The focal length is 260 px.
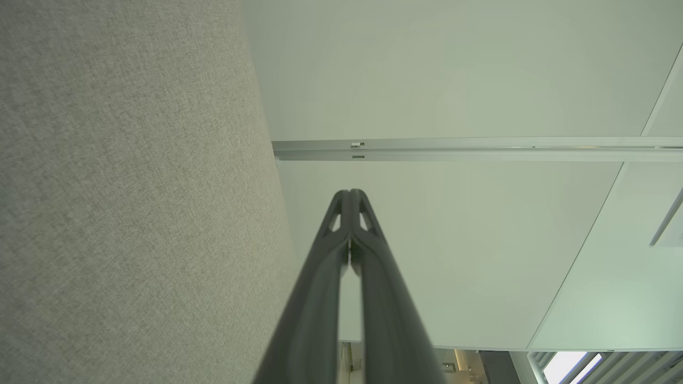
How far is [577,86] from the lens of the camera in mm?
539

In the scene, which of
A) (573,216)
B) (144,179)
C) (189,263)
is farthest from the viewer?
(573,216)

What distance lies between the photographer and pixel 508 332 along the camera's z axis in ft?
3.256

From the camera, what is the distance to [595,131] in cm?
58.4

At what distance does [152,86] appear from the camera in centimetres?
17.4

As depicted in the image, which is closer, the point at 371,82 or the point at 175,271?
the point at 175,271

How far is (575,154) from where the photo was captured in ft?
2.029

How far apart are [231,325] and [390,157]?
54.3 centimetres

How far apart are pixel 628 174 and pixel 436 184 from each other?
0.498m

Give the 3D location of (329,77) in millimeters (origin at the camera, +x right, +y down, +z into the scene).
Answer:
(-27, -253, 605)

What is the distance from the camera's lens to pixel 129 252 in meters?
0.158

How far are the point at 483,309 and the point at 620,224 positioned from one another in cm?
50.0

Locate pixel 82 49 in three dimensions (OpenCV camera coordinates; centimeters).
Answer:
(-13.5, -7.2, 12.8)

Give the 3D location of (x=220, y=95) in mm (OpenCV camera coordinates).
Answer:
(-120, -91, 257)

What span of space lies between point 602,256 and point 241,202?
1063mm

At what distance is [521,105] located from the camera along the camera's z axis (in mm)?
578

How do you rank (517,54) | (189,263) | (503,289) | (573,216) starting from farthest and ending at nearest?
(503,289) > (573,216) > (517,54) > (189,263)

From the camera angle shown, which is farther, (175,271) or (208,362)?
(208,362)

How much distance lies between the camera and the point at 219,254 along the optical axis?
252mm

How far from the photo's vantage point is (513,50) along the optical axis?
0.520 meters

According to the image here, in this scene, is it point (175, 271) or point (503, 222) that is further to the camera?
point (503, 222)

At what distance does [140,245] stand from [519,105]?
0.708 metres

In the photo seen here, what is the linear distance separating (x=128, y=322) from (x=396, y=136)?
611mm
